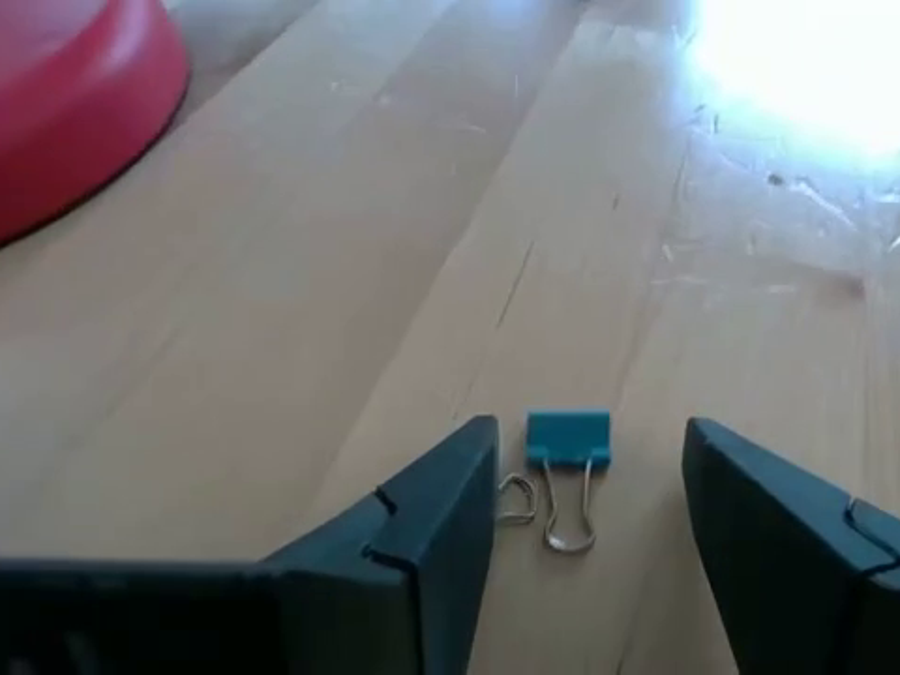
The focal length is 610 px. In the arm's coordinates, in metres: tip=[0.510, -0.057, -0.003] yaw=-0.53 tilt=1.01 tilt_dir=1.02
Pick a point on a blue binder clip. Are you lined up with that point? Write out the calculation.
Blue binder clip: pixel (567, 432)
Spot straight below the gripper: (580, 449)
Error right in the image ~ -0.002 m
Error up in the image ~ 0.001 m
Image right, in the arm's axes = (cos(yaw), sin(yaw)) = (cos(-0.53), sin(-0.53)) = (0.863, -0.506)
Image up, in the arm's axes = (-sin(yaw), cos(yaw)) = (0.506, 0.863)
Move = error right * image right + error up * image up = -0.002 * (0.863, -0.506) + 0.001 * (0.506, 0.863) = (-0.001, 0.002) m
Goal = tip + move = (0.510, -0.057) + (-0.001, 0.002) = (0.509, -0.055) m
Distance to move = sqrt((-0.001)**2 + 0.002**2) = 0.002 m
Lined up (within 0.02 m)? 0.002 < 0.02, so yes
